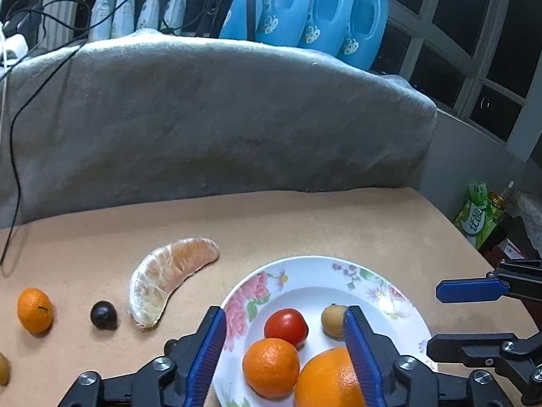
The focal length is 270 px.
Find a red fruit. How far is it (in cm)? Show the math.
Location: (286, 323)
Endpoints: (267, 319), (307, 331)
Apparent span = sqrt((307 - 267)^2 + (331 - 319)^2) = 42 px
Real span ≈ 3.1 cm
Depth = focal length * real span / apparent span = 270 * 3.1 / 42 = 19.9 cm
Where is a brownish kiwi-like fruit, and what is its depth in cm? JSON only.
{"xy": [332, 315], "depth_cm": 20.6}
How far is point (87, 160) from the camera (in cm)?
21.5
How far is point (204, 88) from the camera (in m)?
0.226
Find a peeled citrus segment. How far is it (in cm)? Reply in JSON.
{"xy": [163, 270], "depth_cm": 21.0}
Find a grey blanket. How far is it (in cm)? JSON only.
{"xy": [146, 116], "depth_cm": 21.9}
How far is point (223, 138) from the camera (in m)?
0.276
